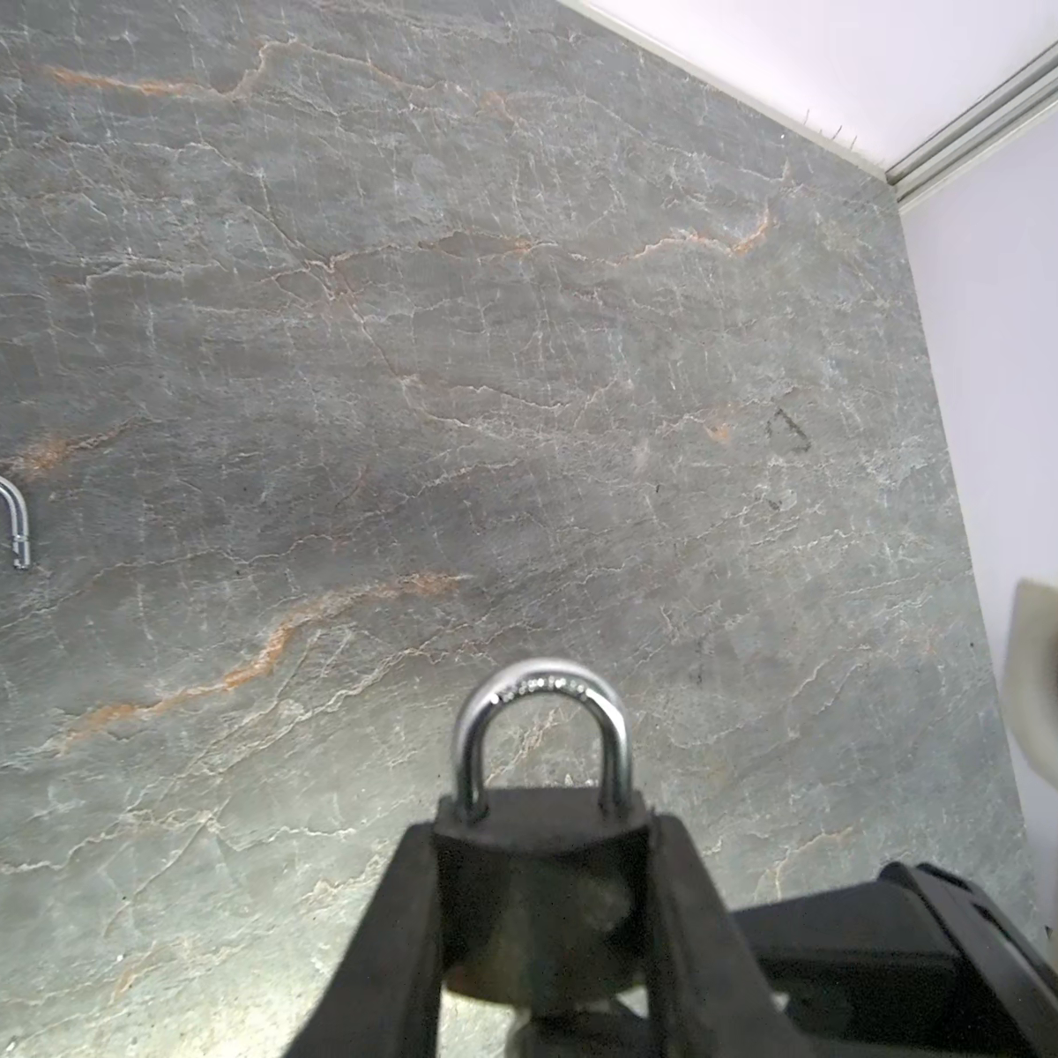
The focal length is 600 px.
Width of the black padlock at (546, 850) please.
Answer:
1.2 in
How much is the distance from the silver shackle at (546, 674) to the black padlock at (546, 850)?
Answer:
0.9 in
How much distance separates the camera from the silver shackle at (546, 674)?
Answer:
3.3 in
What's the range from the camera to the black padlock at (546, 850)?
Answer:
3.2 in
